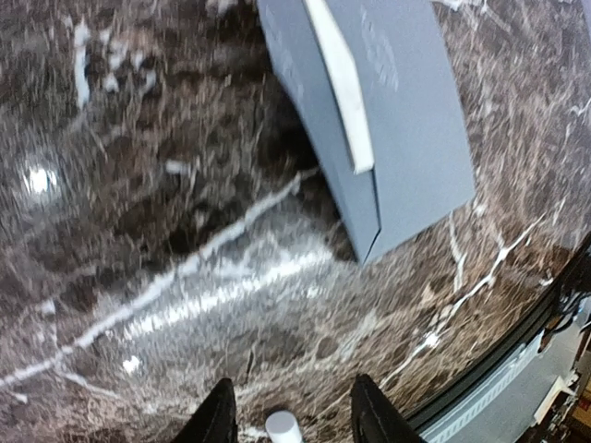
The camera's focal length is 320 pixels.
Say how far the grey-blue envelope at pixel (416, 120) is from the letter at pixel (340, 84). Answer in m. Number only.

0.056

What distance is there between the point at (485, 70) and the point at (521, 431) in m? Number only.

0.766

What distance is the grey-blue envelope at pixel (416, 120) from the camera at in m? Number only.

0.174

